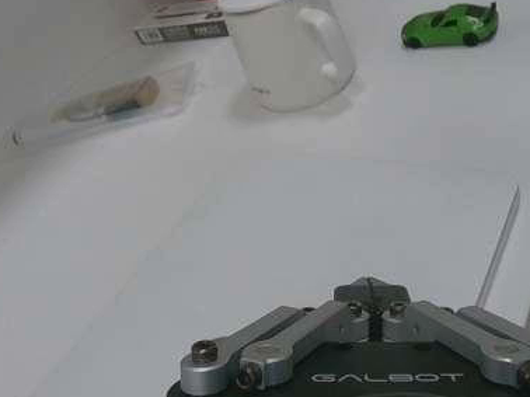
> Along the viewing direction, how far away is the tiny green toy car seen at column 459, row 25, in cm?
44.5 cm
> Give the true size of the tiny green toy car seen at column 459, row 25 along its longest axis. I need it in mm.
80 mm
